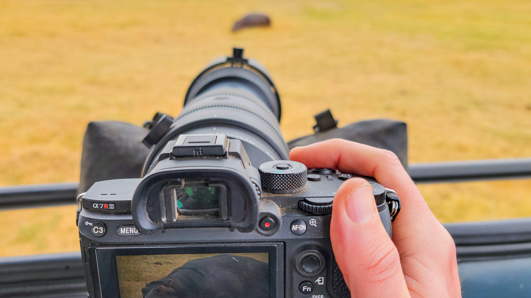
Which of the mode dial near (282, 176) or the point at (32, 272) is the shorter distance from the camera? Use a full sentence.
The nearer to the camera, of the mode dial near (282, 176) and the point at (32, 272), is the mode dial near (282, 176).

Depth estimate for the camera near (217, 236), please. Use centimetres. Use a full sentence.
In camera coordinates, the camera near (217, 236) has a depth of 25.3 cm.

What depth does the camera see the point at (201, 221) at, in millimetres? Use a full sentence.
The point at (201, 221) is at a depth of 251 mm.

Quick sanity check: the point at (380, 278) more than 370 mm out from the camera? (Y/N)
N

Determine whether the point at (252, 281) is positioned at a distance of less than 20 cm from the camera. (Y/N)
N

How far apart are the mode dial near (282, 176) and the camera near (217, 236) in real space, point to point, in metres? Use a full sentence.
Going straight from the mode dial near (282, 176) to the camera near (217, 236) covers 0.039 m.

